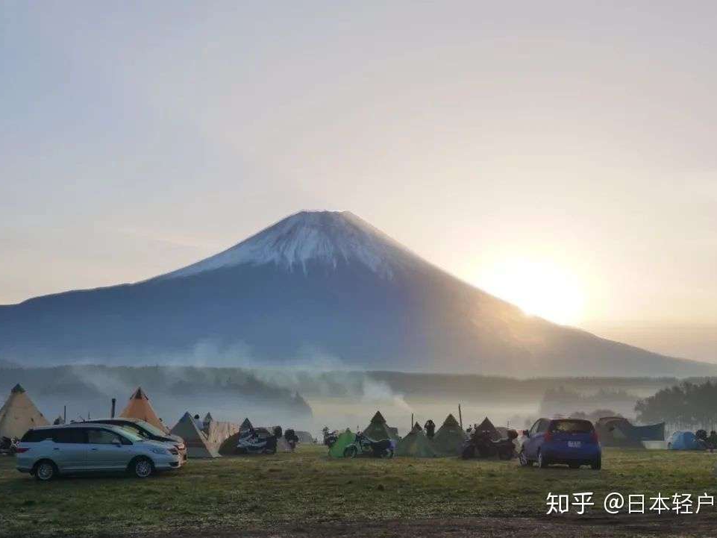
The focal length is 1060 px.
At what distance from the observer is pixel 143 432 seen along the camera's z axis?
116 feet

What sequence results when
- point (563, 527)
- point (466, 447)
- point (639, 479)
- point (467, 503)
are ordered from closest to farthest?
point (563, 527)
point (467, 503)
point (639, 479)
point (466, 447)

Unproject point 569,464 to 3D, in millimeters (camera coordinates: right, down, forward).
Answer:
(6936, 6425, 34836)

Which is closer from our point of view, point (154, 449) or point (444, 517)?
point (444, 517)

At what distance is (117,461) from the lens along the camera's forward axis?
3134 centimetres

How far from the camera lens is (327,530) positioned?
62.0 ft

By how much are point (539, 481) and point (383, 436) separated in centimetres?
2384

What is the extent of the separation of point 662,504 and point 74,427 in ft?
57.5

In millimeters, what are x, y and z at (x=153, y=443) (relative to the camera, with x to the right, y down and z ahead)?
(-6181, 5262, 31959)

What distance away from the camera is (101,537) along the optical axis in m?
18.4

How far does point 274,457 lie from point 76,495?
22428mm

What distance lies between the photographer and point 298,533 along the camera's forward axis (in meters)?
18.5

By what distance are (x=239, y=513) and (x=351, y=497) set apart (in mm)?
3824

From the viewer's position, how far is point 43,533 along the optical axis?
18.9 m

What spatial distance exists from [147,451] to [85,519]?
10803 millimetres

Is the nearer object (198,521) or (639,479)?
(198,521)

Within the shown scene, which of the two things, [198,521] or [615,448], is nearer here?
[198,521]

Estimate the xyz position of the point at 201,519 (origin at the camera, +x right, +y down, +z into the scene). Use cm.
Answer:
(-303, 485, 2053)

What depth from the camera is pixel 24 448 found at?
31.2 metres

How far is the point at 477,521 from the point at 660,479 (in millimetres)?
11075

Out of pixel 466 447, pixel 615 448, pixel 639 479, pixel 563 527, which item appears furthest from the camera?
pixel 615 448

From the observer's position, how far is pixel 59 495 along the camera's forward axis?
25.9 meters

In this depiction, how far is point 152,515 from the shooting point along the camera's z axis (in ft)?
70.1
